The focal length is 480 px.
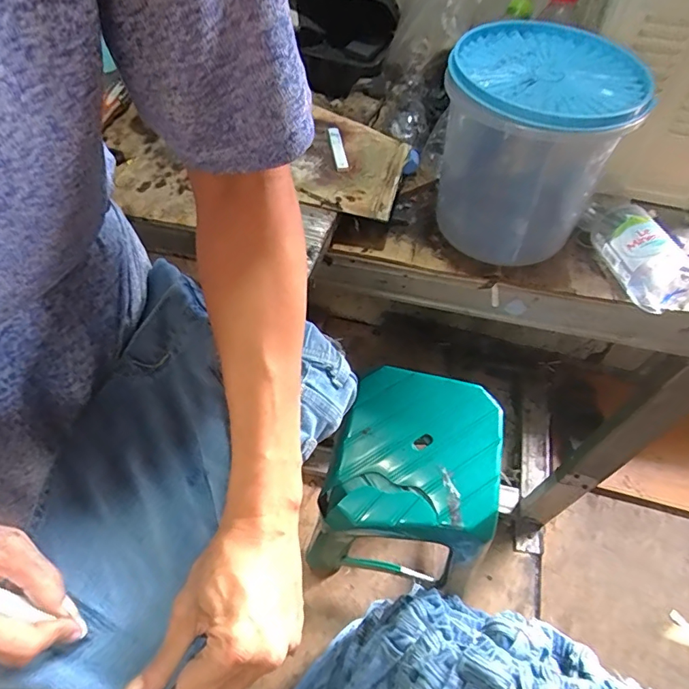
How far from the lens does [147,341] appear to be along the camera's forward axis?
0.428 meters

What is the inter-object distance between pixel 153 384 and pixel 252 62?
0.895 ft

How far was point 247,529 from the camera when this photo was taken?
0.337 metres

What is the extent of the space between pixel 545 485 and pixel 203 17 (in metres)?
1.060

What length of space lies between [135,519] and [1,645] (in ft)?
0.370

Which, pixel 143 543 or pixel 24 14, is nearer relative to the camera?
pixel 24 14

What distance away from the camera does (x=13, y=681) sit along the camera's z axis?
31.1cm

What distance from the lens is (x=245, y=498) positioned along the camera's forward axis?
34.3 cm

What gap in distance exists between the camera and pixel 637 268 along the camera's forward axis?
21.02 inches

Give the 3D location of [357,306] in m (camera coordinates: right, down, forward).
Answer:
(0.037, -0.110, 1.411)

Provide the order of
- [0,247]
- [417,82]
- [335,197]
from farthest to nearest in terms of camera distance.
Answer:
[417,82] > [335,197] > [0,247]

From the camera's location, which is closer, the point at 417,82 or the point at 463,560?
the point at 417,82

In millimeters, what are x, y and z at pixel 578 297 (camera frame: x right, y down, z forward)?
(278, -55, 576)

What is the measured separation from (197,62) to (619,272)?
0.500 m

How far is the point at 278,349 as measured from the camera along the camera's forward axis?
0.349 m

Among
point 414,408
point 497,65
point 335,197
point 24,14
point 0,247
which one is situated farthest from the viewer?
point 414,408

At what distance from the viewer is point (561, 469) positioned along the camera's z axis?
1.019m

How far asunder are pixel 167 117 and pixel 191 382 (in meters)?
0.214

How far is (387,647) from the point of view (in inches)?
29.75

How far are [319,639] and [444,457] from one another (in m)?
0.571

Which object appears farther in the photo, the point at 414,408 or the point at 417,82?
the point at 414,408

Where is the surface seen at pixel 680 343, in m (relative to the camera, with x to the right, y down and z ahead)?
(0.417, -0.001, 0.602)

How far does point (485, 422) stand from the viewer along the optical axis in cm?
87.3
